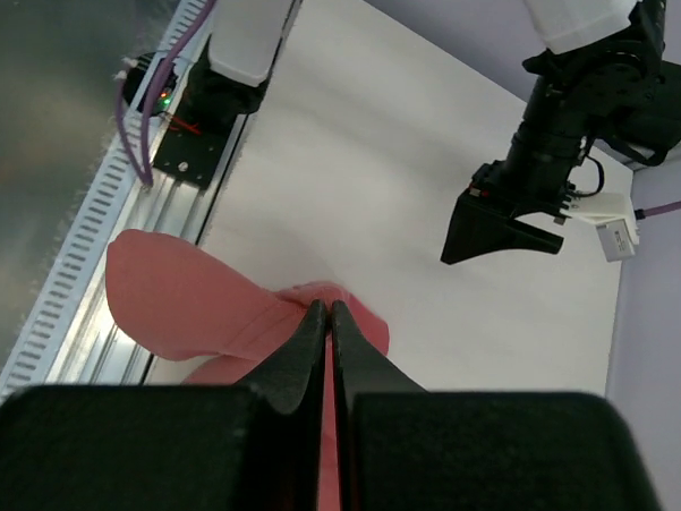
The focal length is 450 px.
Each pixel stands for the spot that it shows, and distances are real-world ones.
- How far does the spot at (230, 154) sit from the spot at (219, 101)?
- around 111 millimetres
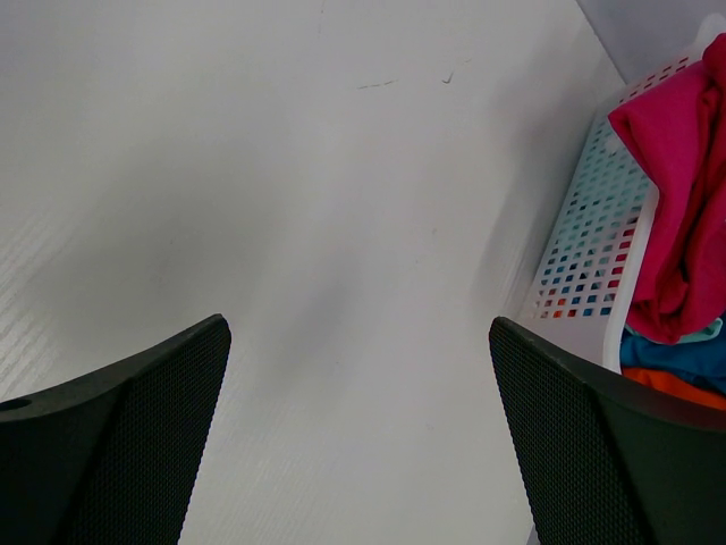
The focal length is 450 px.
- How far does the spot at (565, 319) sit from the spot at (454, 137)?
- around 160 millimetres
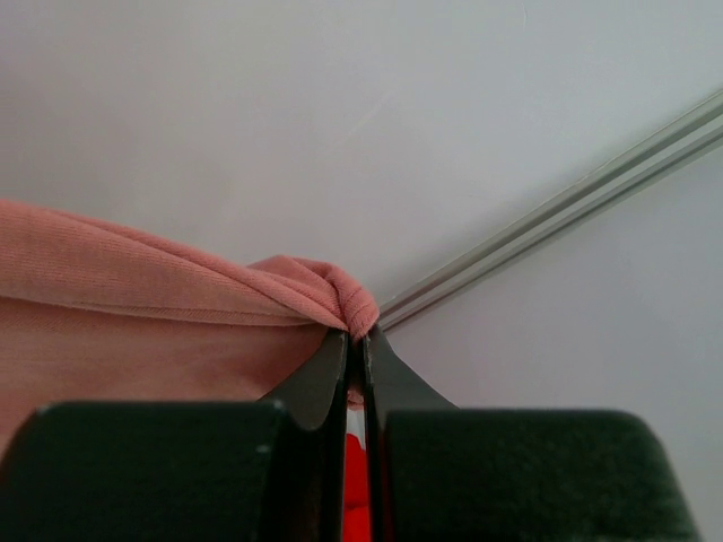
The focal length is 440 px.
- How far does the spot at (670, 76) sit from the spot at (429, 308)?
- around 354 millimetres
